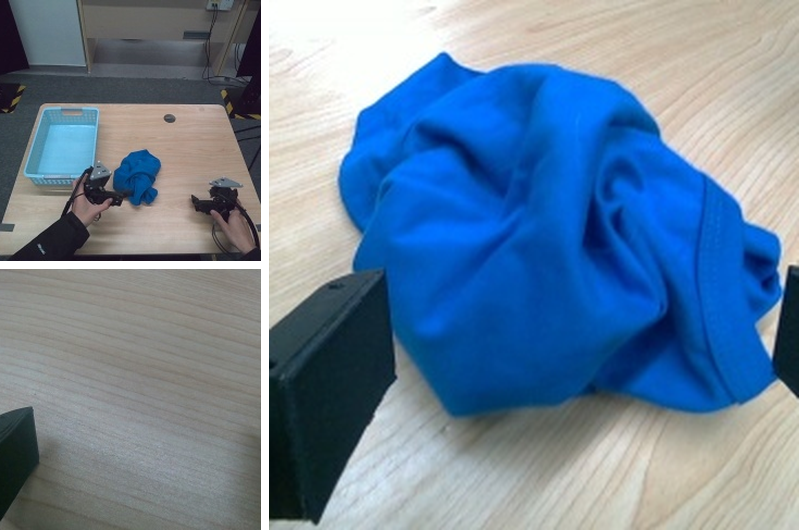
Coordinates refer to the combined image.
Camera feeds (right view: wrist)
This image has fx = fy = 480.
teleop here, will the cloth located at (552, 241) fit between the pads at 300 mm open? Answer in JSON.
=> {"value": true}
